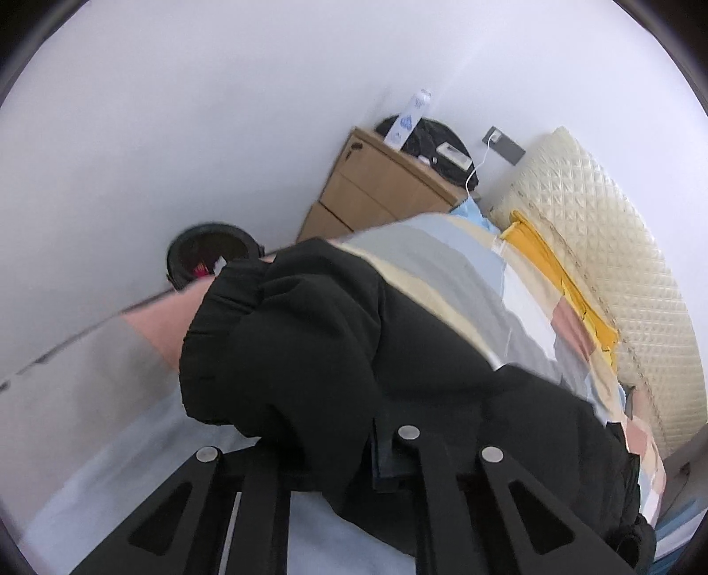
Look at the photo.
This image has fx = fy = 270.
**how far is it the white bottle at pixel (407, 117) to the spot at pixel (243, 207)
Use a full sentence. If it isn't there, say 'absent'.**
The 3D distance between the white bottle at pixel (407, 117) and the spot at pixel (243, 207) comes to 52.8cm.

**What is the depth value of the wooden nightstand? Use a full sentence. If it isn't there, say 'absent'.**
The wooden nightstand sits 74.6cm from the camera.

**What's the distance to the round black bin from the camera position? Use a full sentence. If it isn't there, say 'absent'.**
The camera is separated from the round black bin by 61.7cm.

